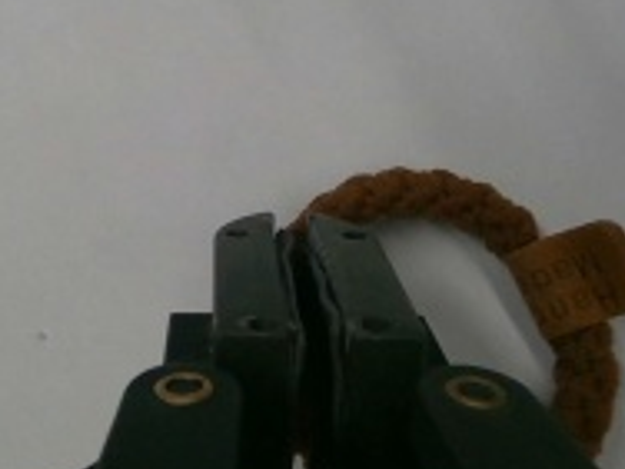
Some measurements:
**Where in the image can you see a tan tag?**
(583, 277)

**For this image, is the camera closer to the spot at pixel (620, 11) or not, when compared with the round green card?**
I can't spot any round green card.

